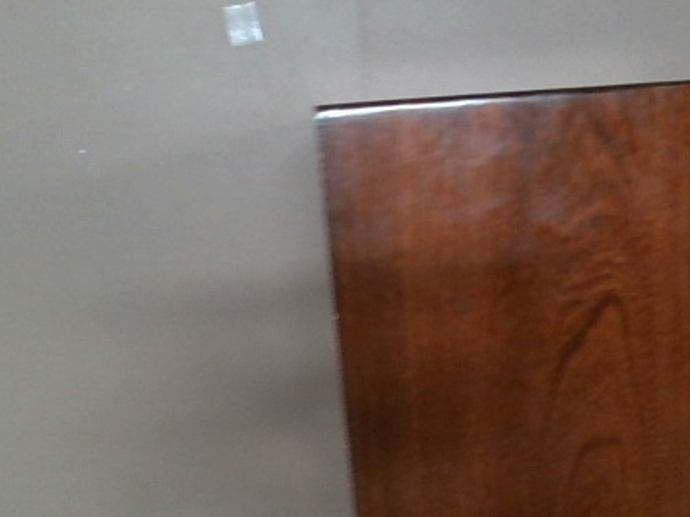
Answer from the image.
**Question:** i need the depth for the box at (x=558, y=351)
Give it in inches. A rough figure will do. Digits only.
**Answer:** 15

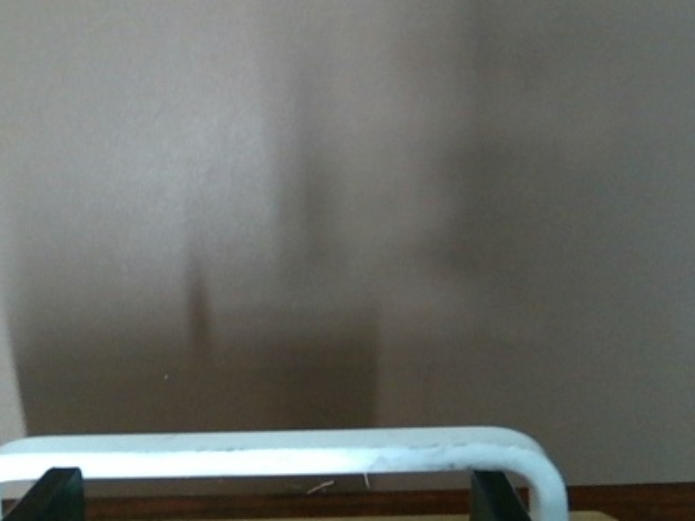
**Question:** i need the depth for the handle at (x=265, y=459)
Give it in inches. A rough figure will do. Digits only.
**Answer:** 7

